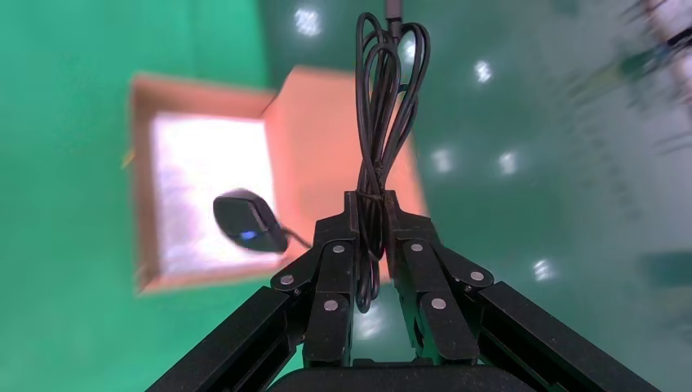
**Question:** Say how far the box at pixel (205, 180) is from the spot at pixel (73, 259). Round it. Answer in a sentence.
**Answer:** The straight-line distance between the box at pixel (205, 180) and the spot at pixel (73, 259) is 15 centimetres.

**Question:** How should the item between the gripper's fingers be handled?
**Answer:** Hold gently, without pulling or kinking it.

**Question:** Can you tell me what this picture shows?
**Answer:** A black gripper holds a bundled black cable above a green surface, with an open brown box and a dark mouse-like object blurred below.

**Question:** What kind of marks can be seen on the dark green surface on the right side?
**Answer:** It has several bright white spots that look like reflections of lights.

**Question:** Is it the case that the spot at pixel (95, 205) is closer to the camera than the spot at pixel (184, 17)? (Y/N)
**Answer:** Y.

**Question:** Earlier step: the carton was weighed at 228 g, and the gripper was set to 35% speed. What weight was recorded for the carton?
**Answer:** The carton was recorded at 228 g.

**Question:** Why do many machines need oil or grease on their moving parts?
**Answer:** Oil or grease reduces friction, so the parts wear more slowly and stay cooler.

